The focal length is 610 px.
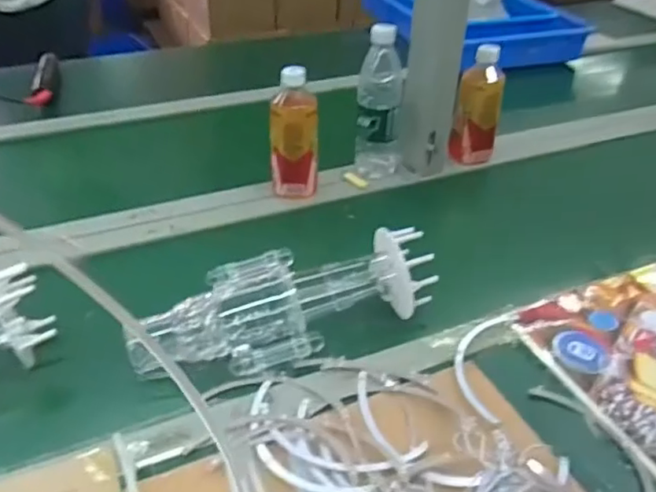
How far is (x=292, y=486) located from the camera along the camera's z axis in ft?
1.721

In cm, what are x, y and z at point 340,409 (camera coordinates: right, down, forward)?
(1.2, 15.7, 58.2)

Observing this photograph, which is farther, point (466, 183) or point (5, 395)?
point (466, 183)

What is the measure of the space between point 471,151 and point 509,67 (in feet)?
1.988

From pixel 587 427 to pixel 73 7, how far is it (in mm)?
1862

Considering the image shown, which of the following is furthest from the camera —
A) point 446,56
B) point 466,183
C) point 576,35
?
point 576,35

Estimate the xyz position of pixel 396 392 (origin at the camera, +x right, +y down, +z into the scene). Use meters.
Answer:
(0.068, 0.145, 0.603)

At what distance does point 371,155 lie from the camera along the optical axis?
37.79 inches

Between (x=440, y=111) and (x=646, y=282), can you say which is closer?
(x=646, y=282)

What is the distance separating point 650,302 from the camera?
737 mm

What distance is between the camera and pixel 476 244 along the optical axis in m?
1.125

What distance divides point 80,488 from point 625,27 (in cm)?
200.4

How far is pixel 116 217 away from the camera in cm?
87.1

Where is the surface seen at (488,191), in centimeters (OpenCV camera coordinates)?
(29.0, -9.9, 109.9)

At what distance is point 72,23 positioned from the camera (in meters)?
1.878

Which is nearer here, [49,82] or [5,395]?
[5,395]

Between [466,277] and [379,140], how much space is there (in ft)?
1.200

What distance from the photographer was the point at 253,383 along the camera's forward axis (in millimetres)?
621

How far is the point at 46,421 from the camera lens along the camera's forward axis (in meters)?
0.707

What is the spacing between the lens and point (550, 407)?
61.8 centimetres

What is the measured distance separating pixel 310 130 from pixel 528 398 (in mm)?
450

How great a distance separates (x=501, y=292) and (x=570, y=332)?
1.428 ft

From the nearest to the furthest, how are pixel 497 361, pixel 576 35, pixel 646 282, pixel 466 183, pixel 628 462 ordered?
1. pixel 628 462
2. pixel 497 361
3. pixel 646 282
4. pixel 466 183
5. pixel 576 35
